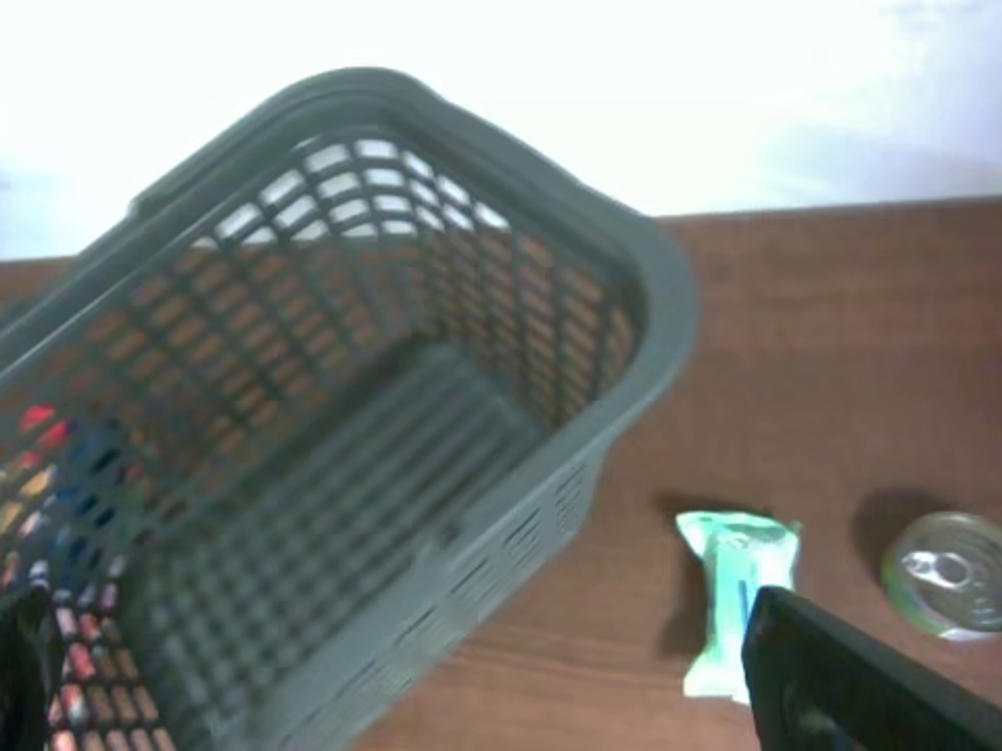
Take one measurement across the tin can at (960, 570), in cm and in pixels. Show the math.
True size ≈ 7.9 cm
Edges: (960, 512), (960, 639)
Size in pixels = 639 − 512 = 127 px
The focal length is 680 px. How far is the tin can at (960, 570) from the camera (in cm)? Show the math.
Distance = focal length × true size ÷ size in pixels = 680 × 7.9 ÷ 127 = 42.3 cm
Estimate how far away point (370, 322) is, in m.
0.575
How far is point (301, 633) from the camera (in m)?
0.510
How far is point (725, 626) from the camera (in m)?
0.431
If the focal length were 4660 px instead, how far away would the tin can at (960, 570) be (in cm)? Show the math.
Distance = focal length × true size ÷ size in pixels = 4660 × 7.9 ÷ 127 = 289.9 cm
